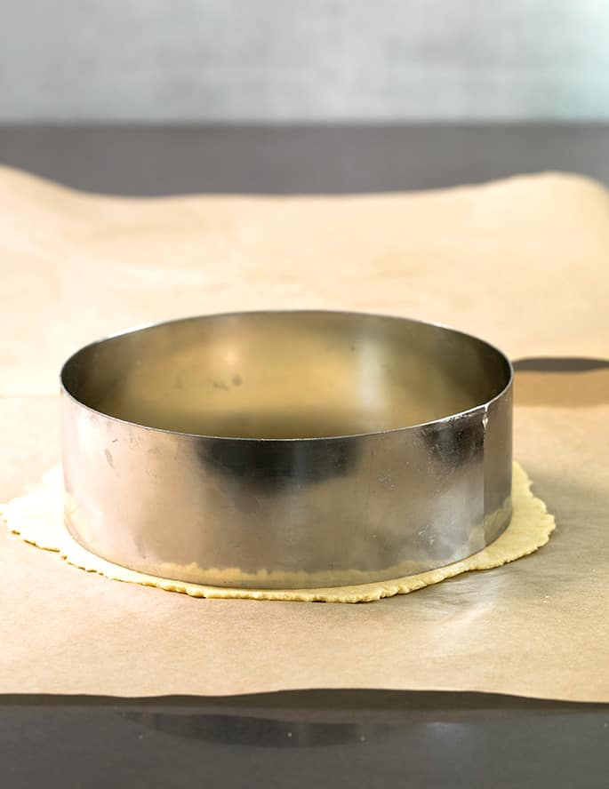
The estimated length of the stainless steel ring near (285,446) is 0.200 metres.
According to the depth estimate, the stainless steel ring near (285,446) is 0.782 metres from the camera.
